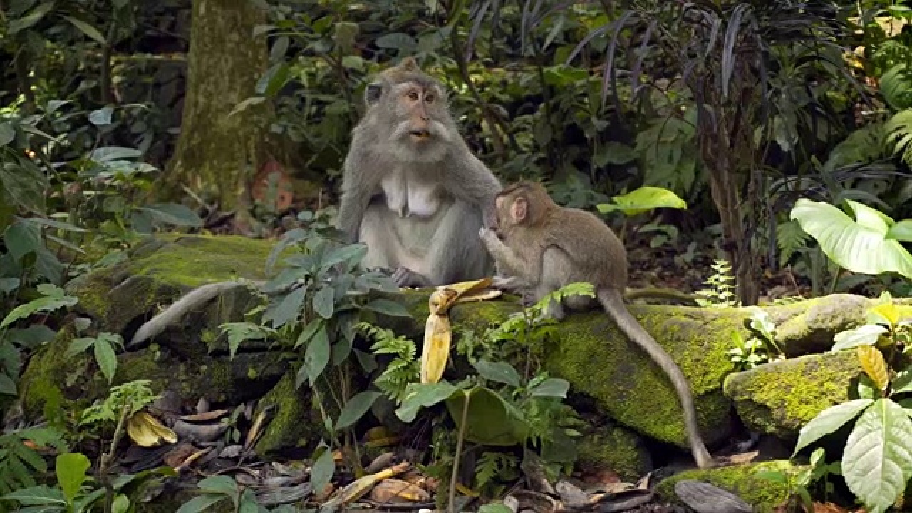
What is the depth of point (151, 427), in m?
5.461
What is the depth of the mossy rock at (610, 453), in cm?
493.0
